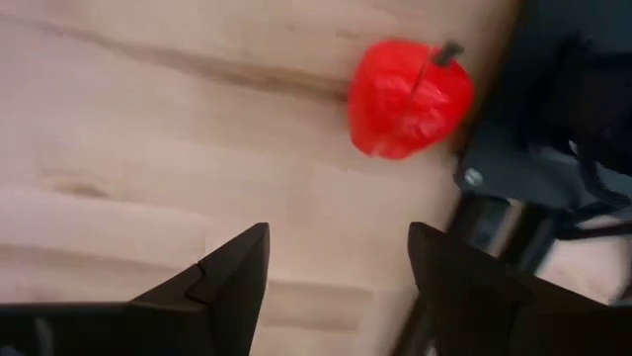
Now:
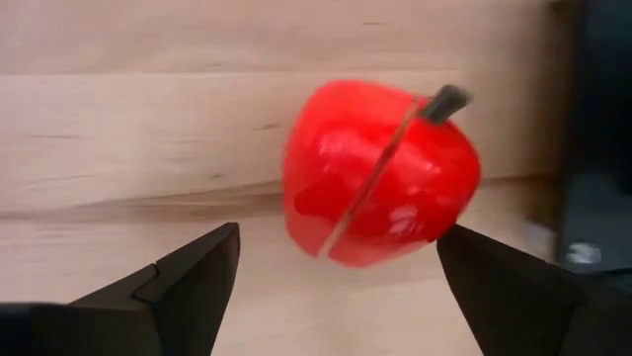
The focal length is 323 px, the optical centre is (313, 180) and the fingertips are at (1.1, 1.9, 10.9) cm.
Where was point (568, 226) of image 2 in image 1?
[468, 156]
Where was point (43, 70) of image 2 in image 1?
out of view
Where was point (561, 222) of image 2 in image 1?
[465, 152]
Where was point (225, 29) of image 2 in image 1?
out of view
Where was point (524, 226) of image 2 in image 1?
[445, 153]
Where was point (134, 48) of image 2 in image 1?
out of view
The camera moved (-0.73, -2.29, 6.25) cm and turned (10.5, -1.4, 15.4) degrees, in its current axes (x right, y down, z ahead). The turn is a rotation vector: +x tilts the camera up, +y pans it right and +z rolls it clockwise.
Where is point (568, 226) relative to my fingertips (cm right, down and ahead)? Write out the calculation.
Same point in image 1: (468, 156)
Lens distortion: small
With the camera's turn undone = (468, 156) rotated by (-10.5, 1.4, -15.4) degrees = (472, 173)
Parallax in x = 472 - 568 = -96 px
Pixels from centre = 472 - 313 = 159 px
Depth = (focal length × move right - pixels from centre × move ahead) / parallax = (323 × (-0.73) - 159 × 6.25) / (-96) = (-235.79 - 993.75) / (-96) = -1229.54 / (-96) = 12.8 cm
Right of the camera = (x - centre x) × depth / focal length = (568 - 313) × 12.8 / 323 = 10.1 cm
Down from the camera = (y - centre y) × depth / focal length = (226 - 180) × 12.8 / 323 = 1.8 cm
From the fingertips = (right, down, depth) - fingertips = (10.1, 1.8, 12.8) - (1.1, 1.9, 10.9) = (9.0, -0.1, 1.9) cm
If I closed now, would that point be between the fingertips? no
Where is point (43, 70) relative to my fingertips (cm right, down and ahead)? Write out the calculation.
Same point in image 1: out of view, so can't triangulate
Depth by eye ≈ 10.9 cm
Right of the camera = (x - centre x) × depth / focal length = (43 - 313) × 10.9 / 323 = -9.1 cm
Down from the camera = (y - centre y) × depth / focal length = (70 - 180) × 10.9 / 323 = -3.7 cm
From the fingertips = (right, down, depth) - fingertips = (-9.1, -3.7, 10.9) - (1.1, 1.9, 10.9) = (-10.2, -5.6, 0.0) cm
If I closed now, would that point be between the fingertips? no
